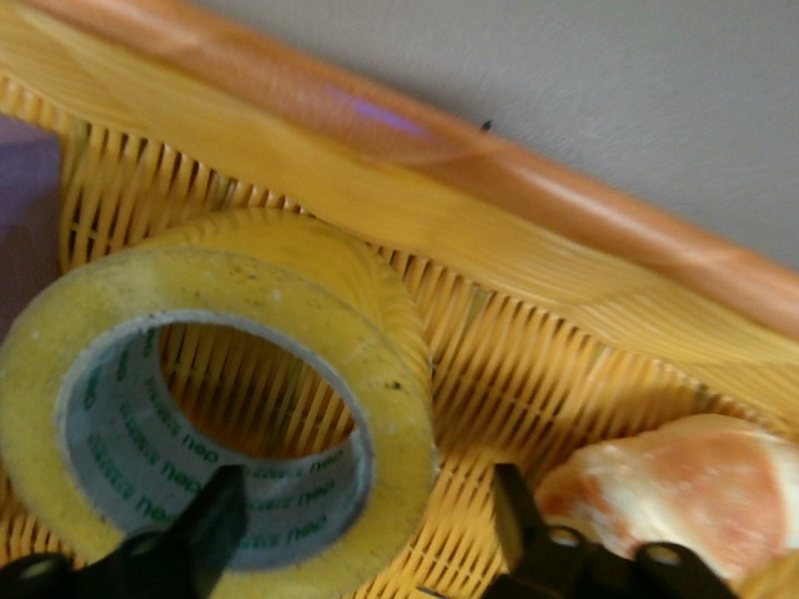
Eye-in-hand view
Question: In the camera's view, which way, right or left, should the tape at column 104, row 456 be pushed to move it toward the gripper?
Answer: right

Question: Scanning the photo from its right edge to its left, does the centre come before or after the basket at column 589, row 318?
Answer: after

